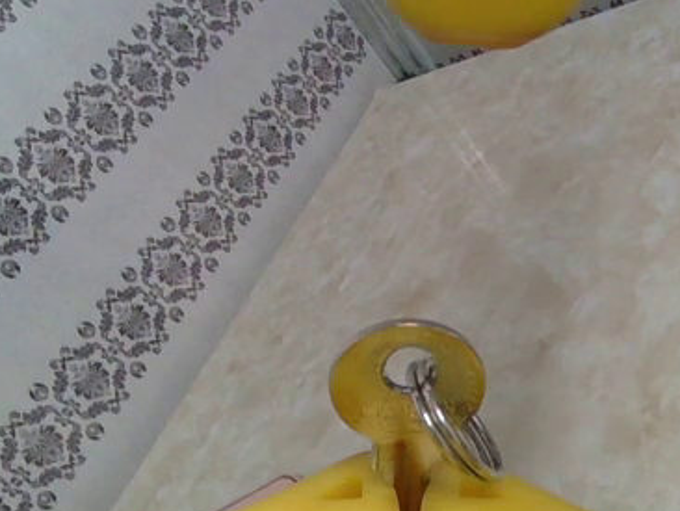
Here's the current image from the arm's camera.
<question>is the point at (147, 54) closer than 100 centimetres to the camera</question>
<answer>yes</answer>
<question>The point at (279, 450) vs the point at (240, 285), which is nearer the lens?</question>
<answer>the point at (279, 450)</answer>
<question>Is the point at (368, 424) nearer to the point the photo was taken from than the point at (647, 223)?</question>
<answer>yes</answer>
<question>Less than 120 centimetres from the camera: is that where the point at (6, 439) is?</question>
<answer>yes</answer>
